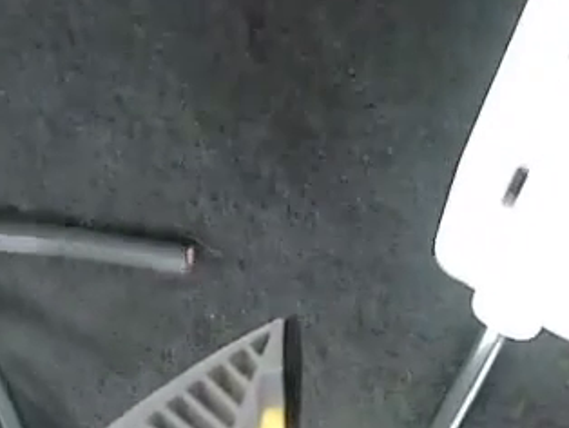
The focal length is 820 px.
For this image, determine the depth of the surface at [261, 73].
0.163 m.

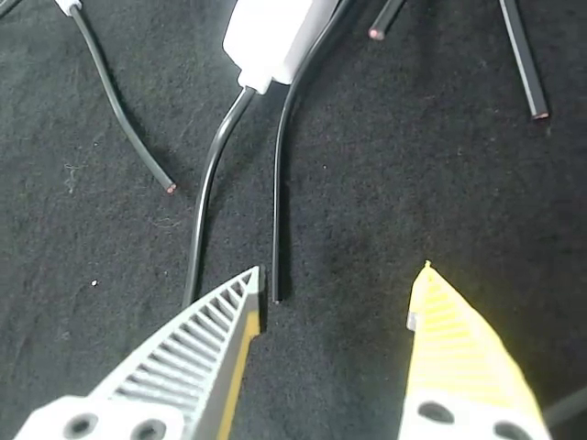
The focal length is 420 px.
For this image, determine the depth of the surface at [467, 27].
0.140 m.

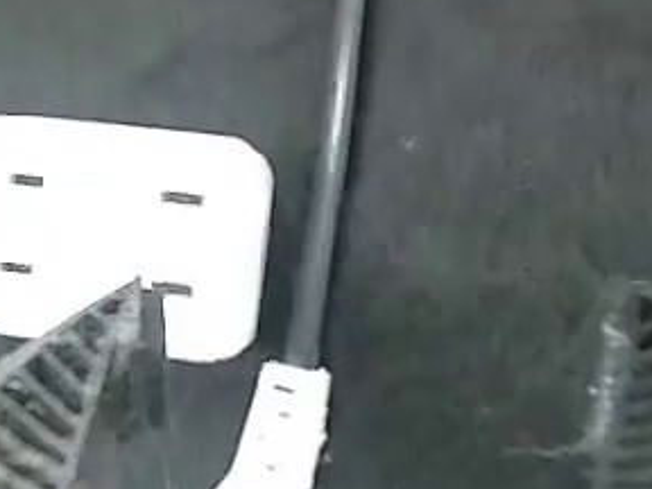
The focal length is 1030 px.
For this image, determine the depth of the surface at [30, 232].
0.133 m.

